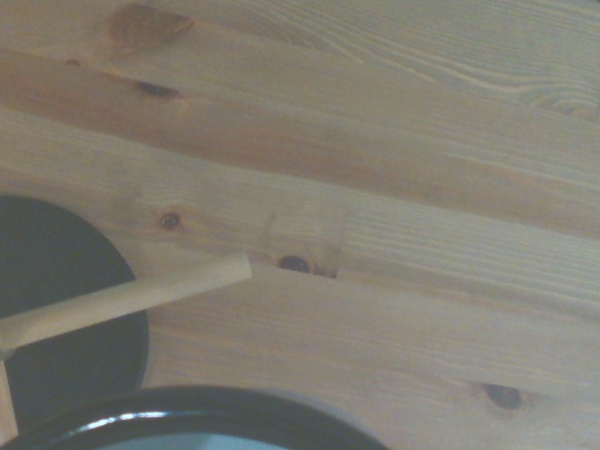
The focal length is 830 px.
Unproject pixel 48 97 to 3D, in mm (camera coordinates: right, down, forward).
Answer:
(-145, -74, 477)

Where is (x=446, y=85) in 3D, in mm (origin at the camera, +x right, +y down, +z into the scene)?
(96, -92, 546)

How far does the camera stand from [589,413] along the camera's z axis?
543mm

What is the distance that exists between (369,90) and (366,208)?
3.01 inches

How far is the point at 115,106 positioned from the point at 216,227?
0.093 m

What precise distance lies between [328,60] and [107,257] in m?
0.187

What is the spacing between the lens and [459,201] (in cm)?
53.7

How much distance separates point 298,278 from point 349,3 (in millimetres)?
182

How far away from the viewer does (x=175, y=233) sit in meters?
0.486

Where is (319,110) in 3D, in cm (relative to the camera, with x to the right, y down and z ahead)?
(1.2, -7.2, 52.0)

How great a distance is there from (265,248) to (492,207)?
155mm

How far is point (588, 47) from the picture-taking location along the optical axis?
57.7 centimetres

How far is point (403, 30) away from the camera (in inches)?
21.37

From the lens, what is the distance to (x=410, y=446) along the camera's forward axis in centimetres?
50.9

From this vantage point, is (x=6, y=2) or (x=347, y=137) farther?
(x=347, y=137)

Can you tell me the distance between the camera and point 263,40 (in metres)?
0.516

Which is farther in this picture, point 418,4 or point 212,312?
point 418,4

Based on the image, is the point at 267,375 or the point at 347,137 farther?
the point at 347,137

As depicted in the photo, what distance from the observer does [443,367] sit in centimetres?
52.1

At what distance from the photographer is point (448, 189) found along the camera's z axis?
1.760 feet

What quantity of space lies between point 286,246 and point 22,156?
0.162 m
